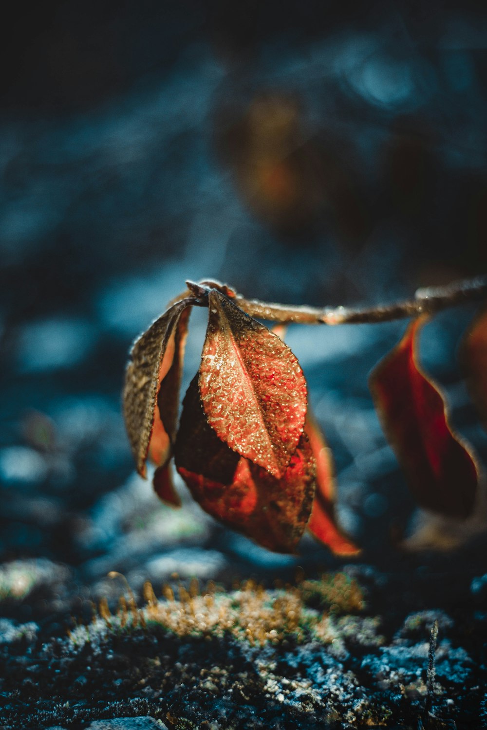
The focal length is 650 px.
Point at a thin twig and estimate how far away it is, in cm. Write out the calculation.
Position in the image: (431, 671)
Edge pixels: (425, 726), (435, 619)
Apparent span = sqrt((435 - 425)^2 + (726 - 619)^2) = 107 px
Real span: about 1.9 cm
Depth = focal length * real span / apparent span = 650 * 1.9 / 107 = 11.5 cm
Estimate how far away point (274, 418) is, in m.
0.104
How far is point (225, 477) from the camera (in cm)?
11.3
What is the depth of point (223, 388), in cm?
10.4
